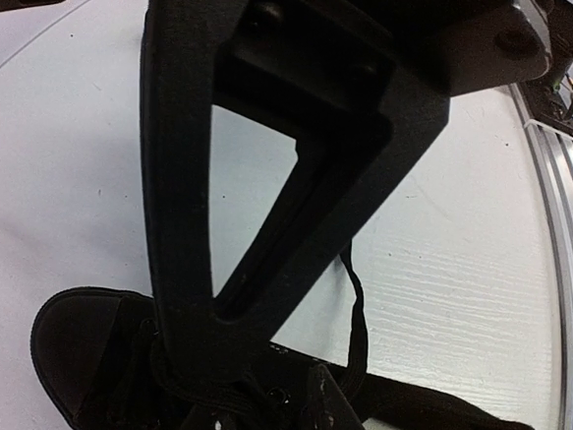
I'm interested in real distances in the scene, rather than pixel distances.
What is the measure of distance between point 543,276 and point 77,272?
348mm

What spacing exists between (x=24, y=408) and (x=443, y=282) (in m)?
0.287

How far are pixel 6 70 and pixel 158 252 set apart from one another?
0.517 m

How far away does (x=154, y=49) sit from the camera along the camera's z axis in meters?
0.042

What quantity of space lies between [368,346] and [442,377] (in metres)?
0.053

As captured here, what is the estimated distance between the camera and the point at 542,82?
33.9cm

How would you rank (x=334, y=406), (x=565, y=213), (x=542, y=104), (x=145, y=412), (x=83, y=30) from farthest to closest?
(x=83, y=30) > (x=542, y=104) > (x=565, y=213) > (x=145, y=412) > (x=334, y=406)

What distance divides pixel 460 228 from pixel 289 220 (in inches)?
8.19

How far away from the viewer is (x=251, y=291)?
65mm

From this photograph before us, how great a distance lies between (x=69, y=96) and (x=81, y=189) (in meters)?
0.144

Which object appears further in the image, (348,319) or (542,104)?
(542,104)

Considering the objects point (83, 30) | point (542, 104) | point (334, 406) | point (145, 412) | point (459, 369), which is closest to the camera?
point (334, 406)

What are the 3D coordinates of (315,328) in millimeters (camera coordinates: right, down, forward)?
(17, 66, 188)

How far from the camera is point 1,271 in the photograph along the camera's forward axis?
185mm

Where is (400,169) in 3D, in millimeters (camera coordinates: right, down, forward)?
(23, -9, 65)

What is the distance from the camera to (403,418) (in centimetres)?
14.0

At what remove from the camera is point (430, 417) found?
134 millimetres

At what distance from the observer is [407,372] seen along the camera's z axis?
0.175 m

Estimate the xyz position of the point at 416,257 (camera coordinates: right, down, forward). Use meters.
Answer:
(0.089, 0.029, 0.217)

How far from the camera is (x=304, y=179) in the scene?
0.259ft

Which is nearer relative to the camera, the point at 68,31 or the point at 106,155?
the point at 106,155

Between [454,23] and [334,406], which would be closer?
[454,23]

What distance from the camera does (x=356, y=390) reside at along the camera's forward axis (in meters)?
0.119
